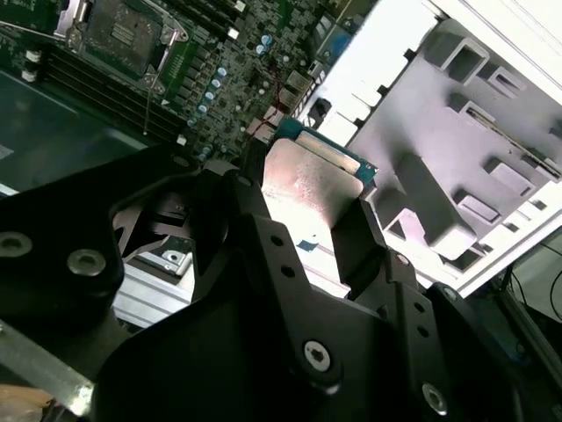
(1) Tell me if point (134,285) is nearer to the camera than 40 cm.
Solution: Yes.
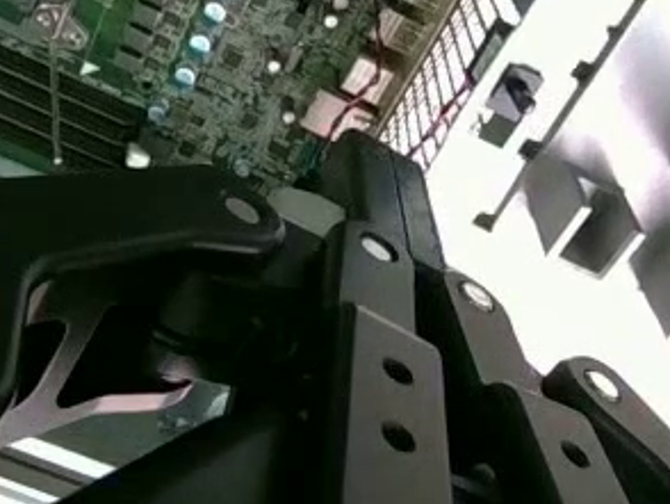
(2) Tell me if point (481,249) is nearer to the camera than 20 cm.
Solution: No.
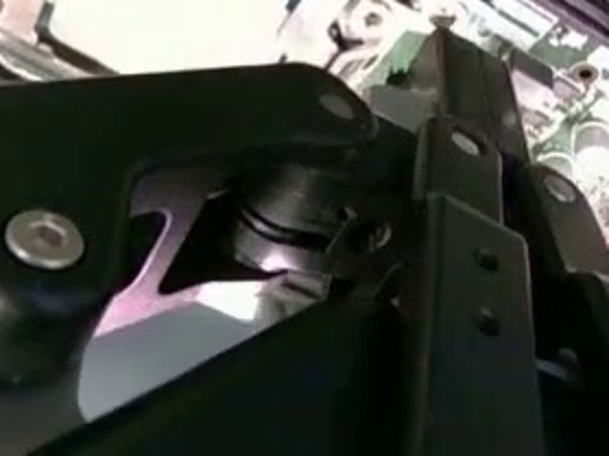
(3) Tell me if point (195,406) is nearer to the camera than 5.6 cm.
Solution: No.
